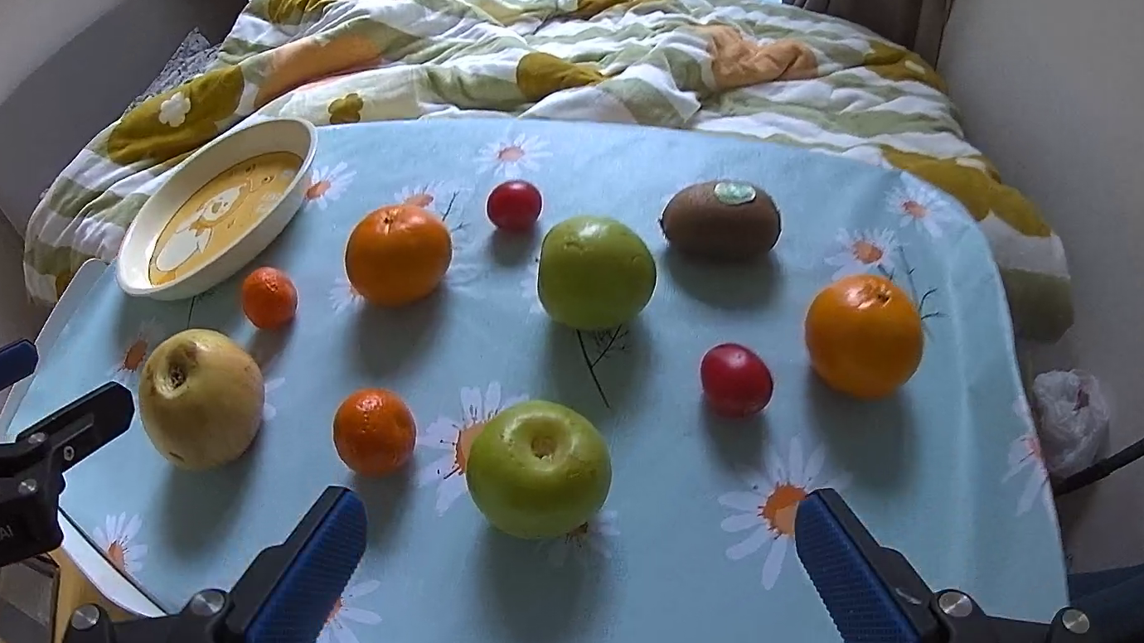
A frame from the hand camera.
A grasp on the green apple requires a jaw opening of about 5.0 cm.
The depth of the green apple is 16.5 cm.
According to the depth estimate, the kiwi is 24.8 cm from the camera.
